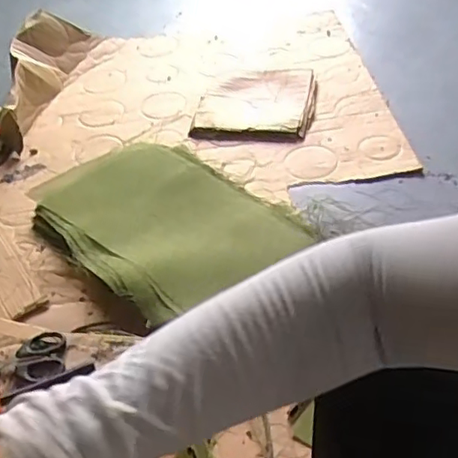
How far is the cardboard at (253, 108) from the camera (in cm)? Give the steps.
Edges: (199, 101), (315, 106)
True span ≈ 29.5 cm
Apparent span = sqrt((315 - 199)^2 + (106 - 101)^2) = 116 px
Focal length ≈ 600 px
Distance = focal length * true span / apparent span = 600 * 29.5 / 116 = 152.6 cm
